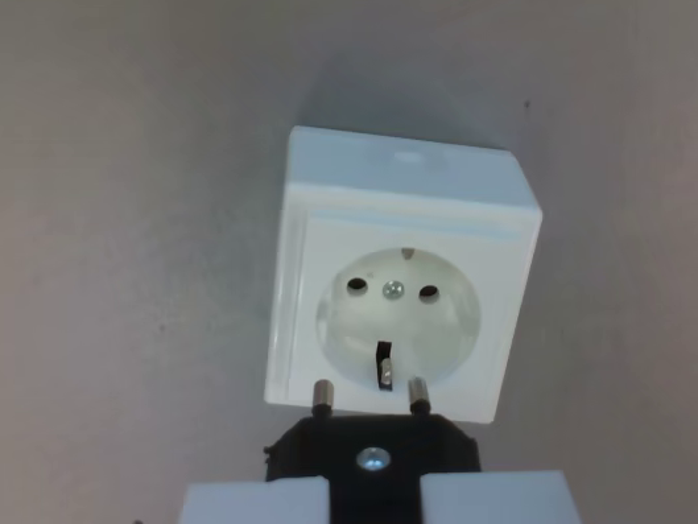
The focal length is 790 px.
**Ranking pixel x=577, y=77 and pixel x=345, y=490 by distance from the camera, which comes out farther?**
pixel x=577, y=77

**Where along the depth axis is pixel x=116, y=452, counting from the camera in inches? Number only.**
10.7

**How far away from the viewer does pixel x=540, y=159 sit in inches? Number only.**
9.0

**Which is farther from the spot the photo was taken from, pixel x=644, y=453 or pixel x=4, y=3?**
pixel x=644, y=453

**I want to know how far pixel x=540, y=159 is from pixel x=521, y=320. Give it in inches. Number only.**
2.0

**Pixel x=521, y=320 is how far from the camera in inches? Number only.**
9.8

